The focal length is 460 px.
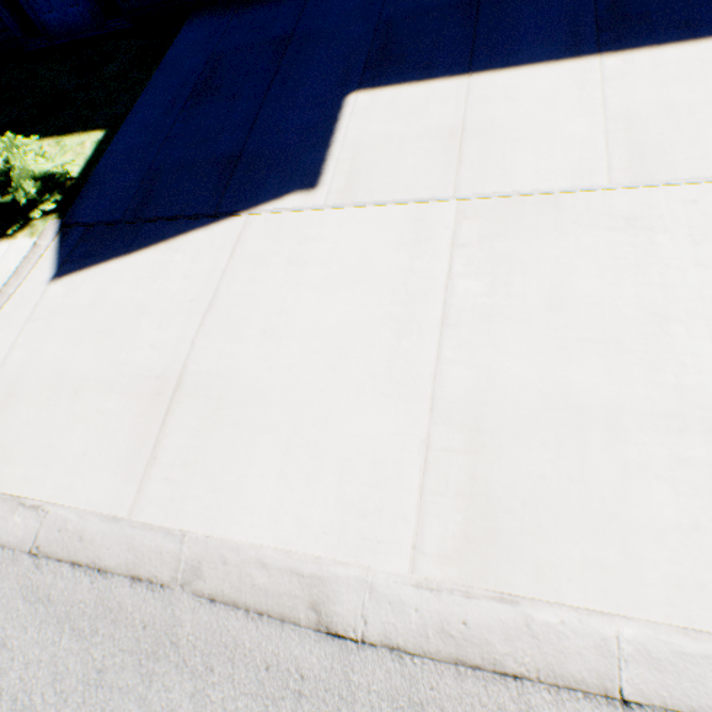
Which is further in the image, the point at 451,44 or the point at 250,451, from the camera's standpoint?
the point at 451,44

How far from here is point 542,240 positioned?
3.82 meters

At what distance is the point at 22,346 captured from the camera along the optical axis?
15.1 ft

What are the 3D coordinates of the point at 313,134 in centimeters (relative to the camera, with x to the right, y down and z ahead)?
(-49, -246, 541)

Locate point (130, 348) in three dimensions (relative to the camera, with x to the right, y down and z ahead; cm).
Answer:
(-207, -6, 421)

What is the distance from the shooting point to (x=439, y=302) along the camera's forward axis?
370 centimetres

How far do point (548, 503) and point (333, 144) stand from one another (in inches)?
167

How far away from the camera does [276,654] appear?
103 inches

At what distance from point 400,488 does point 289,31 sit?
22.2ft

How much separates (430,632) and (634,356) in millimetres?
2148

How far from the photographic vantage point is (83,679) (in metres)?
2.79

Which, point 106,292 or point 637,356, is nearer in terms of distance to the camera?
point 637,356

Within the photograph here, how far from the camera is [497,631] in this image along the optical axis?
244cm

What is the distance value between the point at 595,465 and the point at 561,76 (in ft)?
13.3

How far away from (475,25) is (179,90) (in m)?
4.00

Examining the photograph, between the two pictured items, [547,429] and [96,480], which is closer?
[547,429]

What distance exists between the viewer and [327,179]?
492cm

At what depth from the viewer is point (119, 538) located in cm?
326

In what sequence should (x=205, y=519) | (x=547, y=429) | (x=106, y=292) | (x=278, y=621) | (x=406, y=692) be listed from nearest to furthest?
(x=406, y=692)
(x=278, y=621)
(x=547, y=429)
(x=205, y=519)
(x=106, y=292)

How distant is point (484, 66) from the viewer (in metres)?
5.30

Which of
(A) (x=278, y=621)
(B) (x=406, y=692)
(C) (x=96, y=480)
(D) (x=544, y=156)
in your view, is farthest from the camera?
(D) (x=544, y=156)

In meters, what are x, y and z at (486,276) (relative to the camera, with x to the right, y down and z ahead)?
(1.02, -0.61, 3.74)

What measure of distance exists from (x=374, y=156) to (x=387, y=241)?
1.26 metres
